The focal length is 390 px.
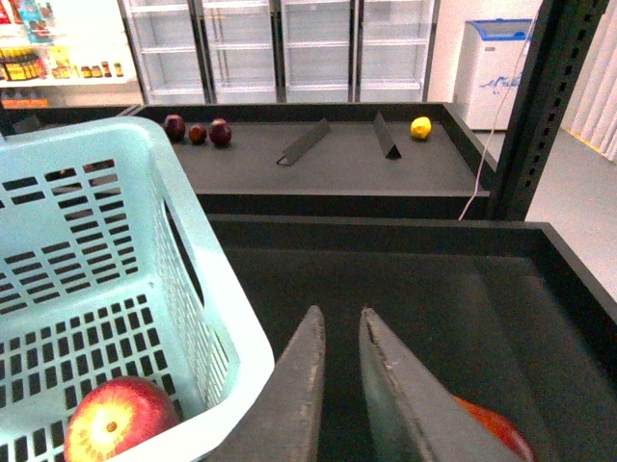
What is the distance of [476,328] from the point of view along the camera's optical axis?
2.043 feet

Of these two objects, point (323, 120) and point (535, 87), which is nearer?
point (535, 87)

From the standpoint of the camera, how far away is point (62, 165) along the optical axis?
1.081 ft

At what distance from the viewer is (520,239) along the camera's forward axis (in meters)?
0.76

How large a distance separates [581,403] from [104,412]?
56.9 centimetres

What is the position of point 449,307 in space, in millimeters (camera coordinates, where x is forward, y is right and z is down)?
(666, 246, 125)

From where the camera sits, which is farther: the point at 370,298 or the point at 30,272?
the point at 370,298

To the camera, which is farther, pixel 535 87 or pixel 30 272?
pixel 535 87

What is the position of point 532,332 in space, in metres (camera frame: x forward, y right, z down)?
(0.612, 0.360, 0.156)

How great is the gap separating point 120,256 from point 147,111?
48.67 inches

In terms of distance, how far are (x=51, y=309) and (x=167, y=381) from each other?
0.512ft

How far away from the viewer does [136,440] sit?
0.26 metres

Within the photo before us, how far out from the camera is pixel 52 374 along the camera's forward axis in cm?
36.9

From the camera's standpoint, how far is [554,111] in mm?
675

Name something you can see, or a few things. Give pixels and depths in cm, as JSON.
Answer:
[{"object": "dark bin", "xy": [463, 290], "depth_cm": 69.9}]

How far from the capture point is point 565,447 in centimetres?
45.7

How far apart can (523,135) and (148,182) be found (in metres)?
0.68

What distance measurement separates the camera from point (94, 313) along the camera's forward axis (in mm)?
412
